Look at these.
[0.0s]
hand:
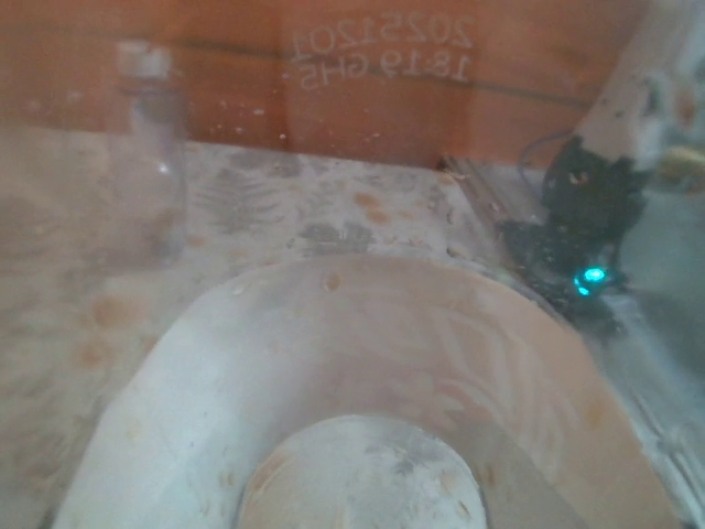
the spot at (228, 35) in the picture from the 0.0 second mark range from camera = 58.0 cm
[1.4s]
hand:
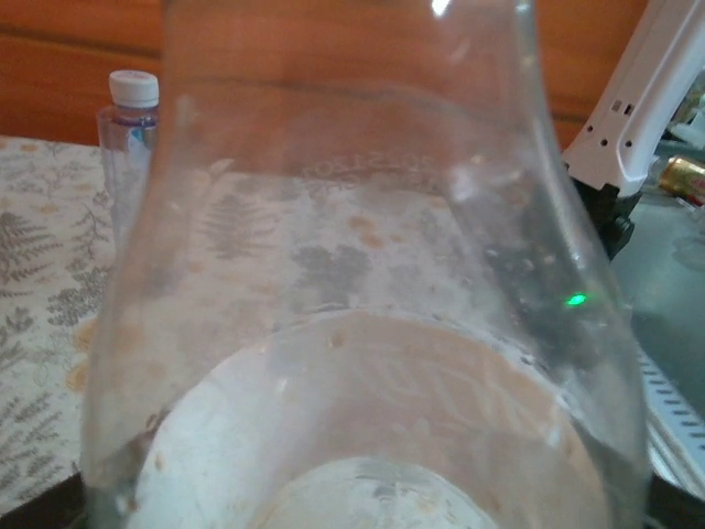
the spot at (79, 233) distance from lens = 44.4 cm
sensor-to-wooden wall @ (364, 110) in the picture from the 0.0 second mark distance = 65.9 cm
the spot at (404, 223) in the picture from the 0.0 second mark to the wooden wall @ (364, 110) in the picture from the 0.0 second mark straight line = 23.5 cm
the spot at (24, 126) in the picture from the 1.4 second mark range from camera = 62.6 cm
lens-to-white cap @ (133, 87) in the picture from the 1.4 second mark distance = 30.3 cm
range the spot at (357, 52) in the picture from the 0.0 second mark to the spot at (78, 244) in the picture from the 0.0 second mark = 44.2 cm
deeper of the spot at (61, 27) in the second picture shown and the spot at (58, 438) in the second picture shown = The spot at (61, 27) in the second picture shown
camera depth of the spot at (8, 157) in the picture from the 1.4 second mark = 53.7 cm
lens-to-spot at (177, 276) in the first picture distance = 38.0 cm
